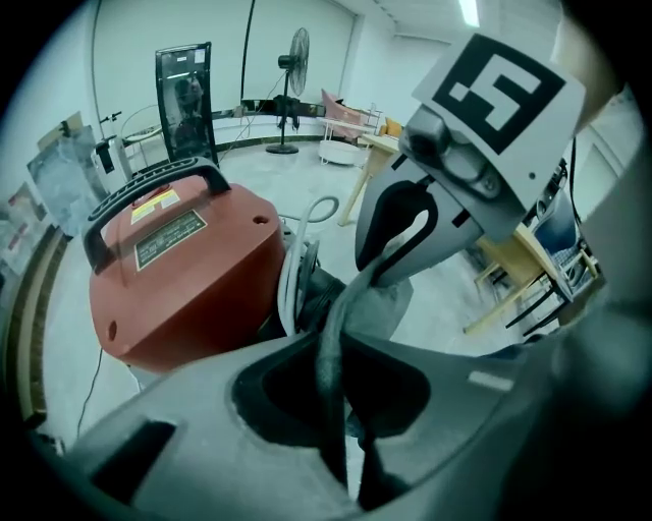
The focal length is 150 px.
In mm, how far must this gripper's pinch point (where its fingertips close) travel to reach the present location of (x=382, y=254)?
86

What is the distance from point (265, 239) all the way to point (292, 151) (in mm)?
2028

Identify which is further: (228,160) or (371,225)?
(228,160)

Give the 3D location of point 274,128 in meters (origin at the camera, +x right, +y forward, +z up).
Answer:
(-0.745, 1.774, 1.854)

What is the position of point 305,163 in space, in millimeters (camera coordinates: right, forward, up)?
(-220, 1447, 975)

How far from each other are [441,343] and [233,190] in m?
0.786

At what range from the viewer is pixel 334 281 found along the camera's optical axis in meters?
0.141

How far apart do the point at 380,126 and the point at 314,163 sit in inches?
96.63

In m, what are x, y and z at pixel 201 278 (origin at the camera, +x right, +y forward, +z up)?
(-0.068, 0.070, -0.012)

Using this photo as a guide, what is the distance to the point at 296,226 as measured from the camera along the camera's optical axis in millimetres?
779

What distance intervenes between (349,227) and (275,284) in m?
0.780

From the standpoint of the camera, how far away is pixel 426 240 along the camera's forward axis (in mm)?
102

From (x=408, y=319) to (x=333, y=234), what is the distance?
525mm

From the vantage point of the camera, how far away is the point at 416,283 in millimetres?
666

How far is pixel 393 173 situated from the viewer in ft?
0.375

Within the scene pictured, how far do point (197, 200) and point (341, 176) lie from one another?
144.5 centimetres

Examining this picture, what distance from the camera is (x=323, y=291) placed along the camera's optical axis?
0.126 metres

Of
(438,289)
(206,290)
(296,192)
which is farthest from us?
(296,192)

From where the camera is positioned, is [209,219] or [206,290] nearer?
[206,290]

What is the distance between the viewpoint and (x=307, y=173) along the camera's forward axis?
126.8cm

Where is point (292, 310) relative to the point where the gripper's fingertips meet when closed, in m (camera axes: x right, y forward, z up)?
(-0.034, 0.005, 0.011)

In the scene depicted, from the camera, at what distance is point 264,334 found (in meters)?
0.113

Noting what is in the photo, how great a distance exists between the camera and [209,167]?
0.344ft

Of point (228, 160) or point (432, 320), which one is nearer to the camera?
point (432, 320)

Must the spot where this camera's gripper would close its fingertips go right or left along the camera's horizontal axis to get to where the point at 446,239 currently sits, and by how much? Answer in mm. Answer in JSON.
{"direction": "right", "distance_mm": 75}

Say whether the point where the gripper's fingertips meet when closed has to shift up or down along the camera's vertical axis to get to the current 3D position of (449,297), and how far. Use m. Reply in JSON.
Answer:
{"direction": "down", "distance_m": 0.153}

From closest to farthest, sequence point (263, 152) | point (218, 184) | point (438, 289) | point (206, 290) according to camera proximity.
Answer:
point (206, 290) → point (218, 184) → point (438, 289) → point (263, 152)
